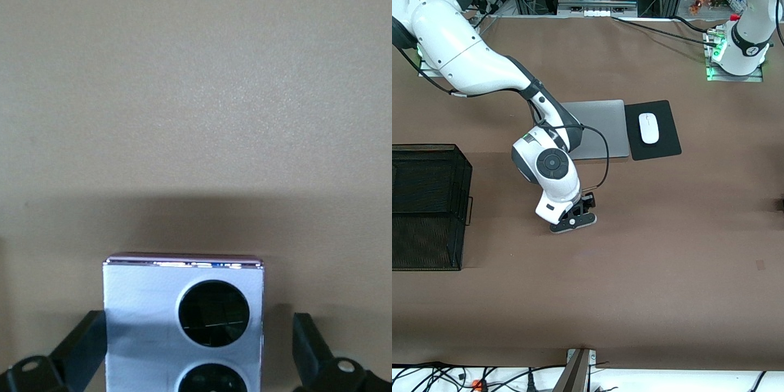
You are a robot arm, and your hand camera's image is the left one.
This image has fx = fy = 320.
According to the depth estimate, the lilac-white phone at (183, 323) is 6 inches from the camera.
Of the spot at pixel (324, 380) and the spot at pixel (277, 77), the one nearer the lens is the spot at pixel (324, 380).
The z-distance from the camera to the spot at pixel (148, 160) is 6 inches.
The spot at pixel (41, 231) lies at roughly 6 inches from the camera.
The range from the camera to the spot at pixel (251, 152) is 6 inches.
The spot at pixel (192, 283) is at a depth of 6 inches.
